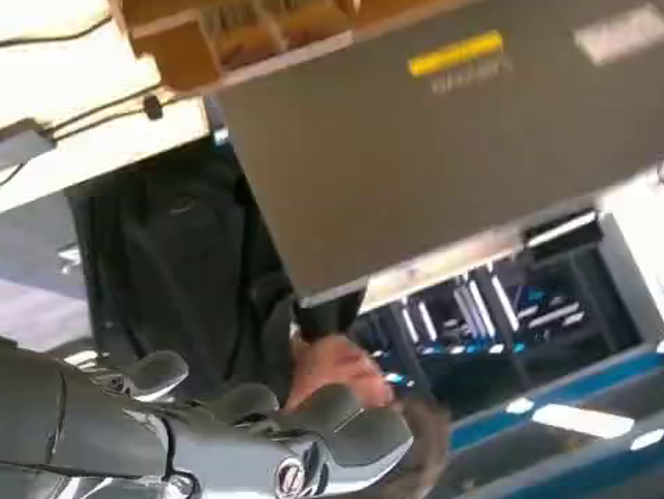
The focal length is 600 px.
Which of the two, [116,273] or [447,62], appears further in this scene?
[116,273]

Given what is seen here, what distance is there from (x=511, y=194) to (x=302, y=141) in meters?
0.144

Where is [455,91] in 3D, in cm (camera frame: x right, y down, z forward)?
(8.8, -11.4, 44.9)

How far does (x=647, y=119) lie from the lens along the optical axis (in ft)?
1.412

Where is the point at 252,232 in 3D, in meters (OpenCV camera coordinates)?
(-0.098, -0.021, 0.728)

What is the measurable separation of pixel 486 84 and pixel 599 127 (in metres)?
0.081

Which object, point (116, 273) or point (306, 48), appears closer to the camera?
point (306, 48)

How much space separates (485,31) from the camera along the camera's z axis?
476mm

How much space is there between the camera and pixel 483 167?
1.364 feet

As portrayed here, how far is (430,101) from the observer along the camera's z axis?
1.459 ft

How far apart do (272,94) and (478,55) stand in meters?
0.156

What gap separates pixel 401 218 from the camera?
39.8 cm

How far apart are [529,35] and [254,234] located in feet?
1.246

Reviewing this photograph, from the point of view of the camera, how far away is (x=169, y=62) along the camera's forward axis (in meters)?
0.271

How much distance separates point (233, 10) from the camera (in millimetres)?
249

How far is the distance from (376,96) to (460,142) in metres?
0.071

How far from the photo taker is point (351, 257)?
38.5 centimetres

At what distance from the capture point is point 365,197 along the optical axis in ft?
1.336

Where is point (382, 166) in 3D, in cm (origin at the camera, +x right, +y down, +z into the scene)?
(3.3, -5.7, 41.8)

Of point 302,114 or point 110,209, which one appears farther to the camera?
point 110,209

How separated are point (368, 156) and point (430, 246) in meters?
0.080

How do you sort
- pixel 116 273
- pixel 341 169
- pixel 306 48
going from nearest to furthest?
1. pixel 306 48
2. pixel 341 169
3. pixel 116 273

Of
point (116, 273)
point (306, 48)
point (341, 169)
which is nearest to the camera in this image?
point (306, 48)
